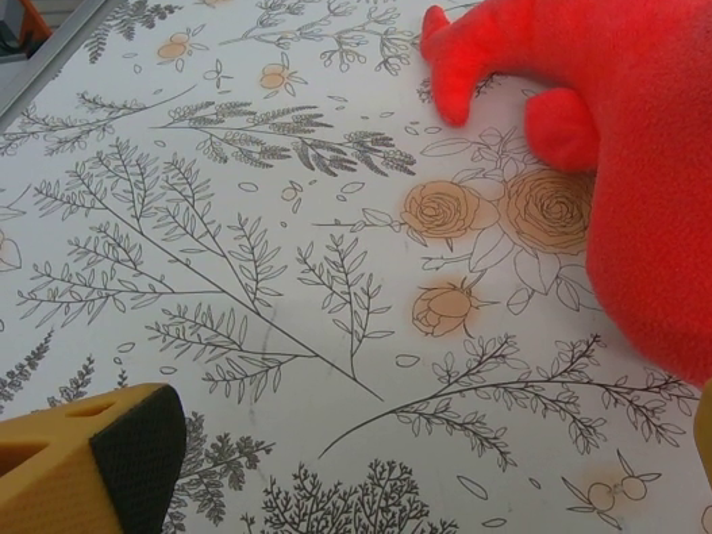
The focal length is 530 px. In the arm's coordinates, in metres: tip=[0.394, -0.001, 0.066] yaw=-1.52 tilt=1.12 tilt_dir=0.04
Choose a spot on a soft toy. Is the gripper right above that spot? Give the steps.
Soft toy: pixel (707, 80)
Spot straight below the gripper: (437, 482)
Error right in the image ≈ 0.061 m
Error up in the image ≈ 0.066 m
Image right, in the arm's axes = (cos(yaw), sin(yaw)) = (cos(-1.52), sin(-1.52)) = (0.051, -0.999)
Image up, in the arm's axes = (-sin(yaw), cos(yaw)) = (0.999, 0.051)
Move = error right · image right + error up · image up = 0.061 · (0.051, -0.999) + 0.066 · (0.999, 0.051) = (0.069, -0.058) m
Goal = tip + move = (0.394, -0.001) + (0.069, -0.058) = (0.463, -0.059) m
Distance to move = √(0.069² + (-0.058)²) = 0.090 m
Lined up (within 0.02 m)? 0.090 ≥ 0.02, so no
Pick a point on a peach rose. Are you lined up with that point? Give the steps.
Peach rose: pixel (545, 206)
Spot straight below the gripper: (437, 482)
Error right in the image ≈ 0.041 m
Error up in the image ≈ 0.091 m
Image right, in the arm's axes = (cos(yaw), sin(yaw)) = (cos(-1.52), sin(-1.52)) = (0.051, -0.999)
Image up, in the arm's axes = (-sin(yaw), cos(yaw)) = (0.999, 0.051)
Move = error right · image right + error up · image up = 0.041 · (0.051, -0.999) + 0.091 · (0.999, 0.051) = (0.093, -0.036) m
Goal = tip + move = (0.394, -0.001) + (0.093, -0.036) = (0.487, -0.037) m
Distance to move = √(0.093² + (-0.036)²) = 0.100 m
Lined up (within 0.02 m)? 0.100 ≥ 0.02, so no
